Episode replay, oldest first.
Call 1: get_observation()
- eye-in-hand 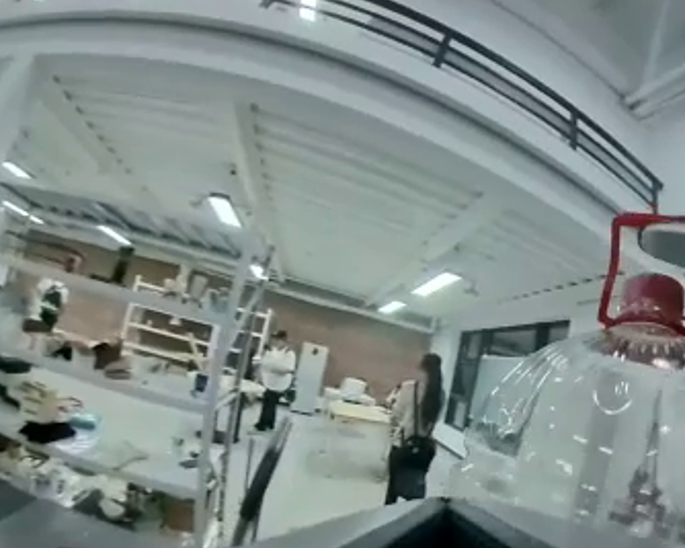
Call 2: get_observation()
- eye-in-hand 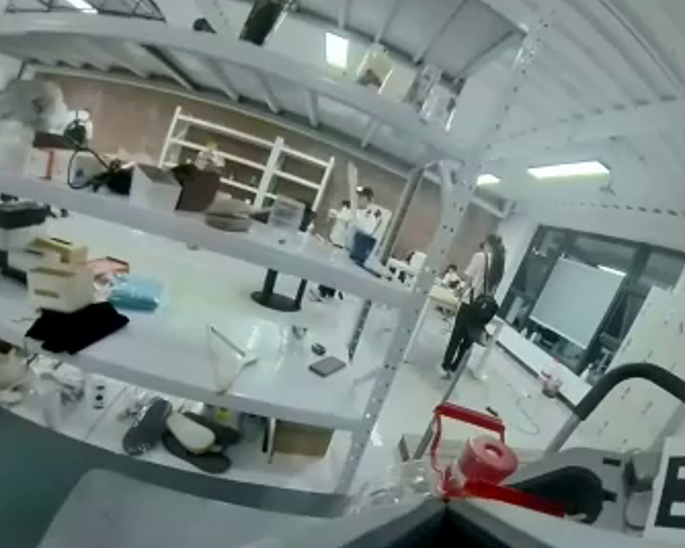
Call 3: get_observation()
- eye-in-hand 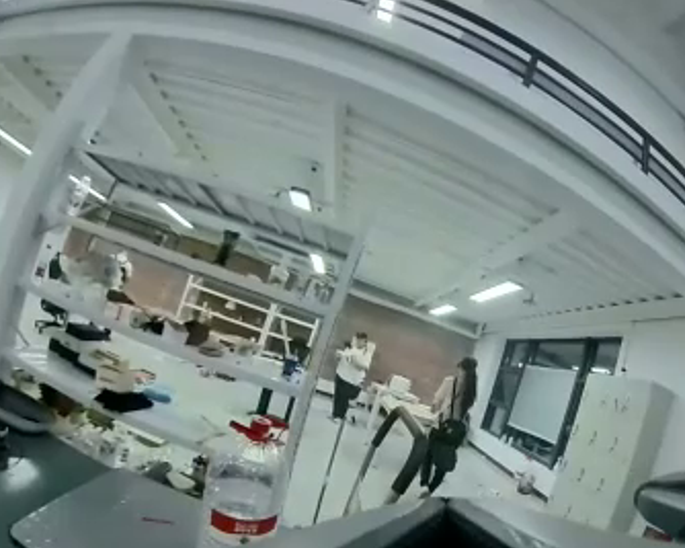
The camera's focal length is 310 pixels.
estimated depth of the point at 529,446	3.90 meters.
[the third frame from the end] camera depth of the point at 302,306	6.18 meters.
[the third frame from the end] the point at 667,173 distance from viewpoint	2.22 meters.
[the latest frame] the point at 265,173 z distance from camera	3.92 meters.
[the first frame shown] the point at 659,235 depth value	0.15 meters.
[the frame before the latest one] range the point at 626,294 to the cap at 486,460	4.65 meters.
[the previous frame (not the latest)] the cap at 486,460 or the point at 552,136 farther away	The point at 552,136.
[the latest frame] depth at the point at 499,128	1.67 meters.
